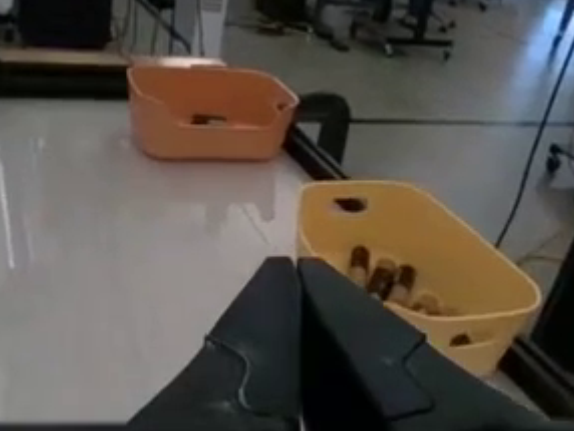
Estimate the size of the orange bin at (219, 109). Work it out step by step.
True span ≈ 15.1 cm
Opposite edges: (131, 113), (294, 113)
Span in pixels = 294 − 131 = 163 px
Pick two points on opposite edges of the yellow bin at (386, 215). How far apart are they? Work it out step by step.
True span ≈ 16.4 cm
Opposite edges: (308, 185), (519, 331)
Span in pixels = √((519 − 308)² + (331 − 185)²) = 257 px
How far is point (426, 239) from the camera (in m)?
0.454
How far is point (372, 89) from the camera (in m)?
3.714
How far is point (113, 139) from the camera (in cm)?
62.5
